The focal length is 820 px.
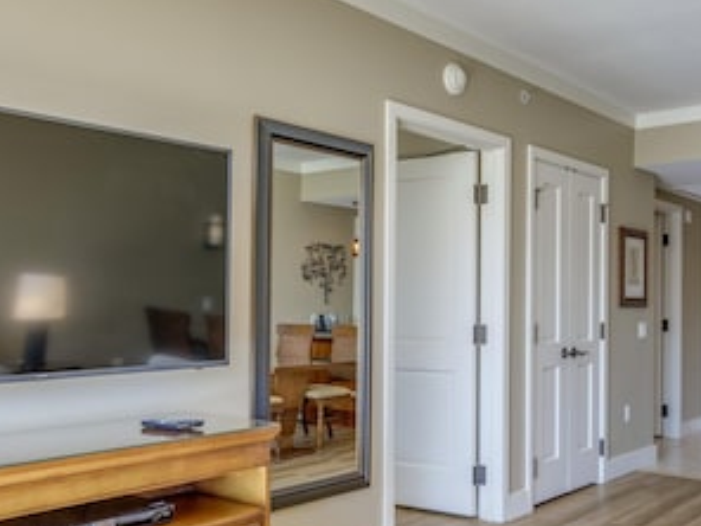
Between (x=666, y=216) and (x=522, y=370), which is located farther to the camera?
(x=666, y=216)

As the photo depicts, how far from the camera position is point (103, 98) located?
2854 mm

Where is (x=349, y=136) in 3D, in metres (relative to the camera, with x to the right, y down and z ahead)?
(0.01, -0.56, 3.70)

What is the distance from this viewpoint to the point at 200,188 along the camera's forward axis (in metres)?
2.92

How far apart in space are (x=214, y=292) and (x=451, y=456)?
90.4 inches

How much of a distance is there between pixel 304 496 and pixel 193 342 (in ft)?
3.12

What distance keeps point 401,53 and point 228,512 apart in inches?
93.2

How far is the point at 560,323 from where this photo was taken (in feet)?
16.7

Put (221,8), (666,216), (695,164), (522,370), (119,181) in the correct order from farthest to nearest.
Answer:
(666,216) > (695,164) > (522,370) > (221,8) > (119,181)

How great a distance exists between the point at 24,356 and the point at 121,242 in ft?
1.48

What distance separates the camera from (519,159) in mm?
4773

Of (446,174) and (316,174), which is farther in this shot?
(446,174)

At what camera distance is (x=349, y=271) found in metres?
3.71

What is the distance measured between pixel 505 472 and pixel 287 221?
210 cm

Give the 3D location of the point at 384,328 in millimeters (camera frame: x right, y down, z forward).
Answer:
(167, 306, 3812)

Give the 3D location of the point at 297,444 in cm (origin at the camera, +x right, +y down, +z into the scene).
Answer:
(-22, 76, 345)

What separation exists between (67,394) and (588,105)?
391 cm

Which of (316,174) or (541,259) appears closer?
(316,174)

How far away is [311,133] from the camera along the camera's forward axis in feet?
11.5

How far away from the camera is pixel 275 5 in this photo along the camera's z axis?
3434 millimetres

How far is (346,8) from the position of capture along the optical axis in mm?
3728

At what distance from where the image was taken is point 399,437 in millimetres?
4928

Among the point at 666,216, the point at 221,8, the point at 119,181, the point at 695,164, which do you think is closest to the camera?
the point at 119,181
